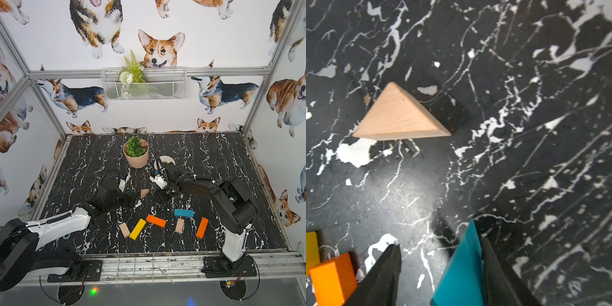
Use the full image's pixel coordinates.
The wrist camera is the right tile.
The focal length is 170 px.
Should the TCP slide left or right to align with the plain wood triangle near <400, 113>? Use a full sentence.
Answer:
The plain wood triangle near <400, 113> is positioned to the gripper's left.
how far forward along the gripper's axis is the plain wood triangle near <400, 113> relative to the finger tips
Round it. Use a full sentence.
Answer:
Along the gripper's pointing direction, the plain wood triangle near <400, 113> lies ahead of the fingertips by 3cm.
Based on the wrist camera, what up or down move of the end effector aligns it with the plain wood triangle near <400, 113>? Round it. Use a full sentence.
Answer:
In the end effector frame, the vertical misalignment between the approach axis and the plain wood triangle near <400, 113> is 6cm up.
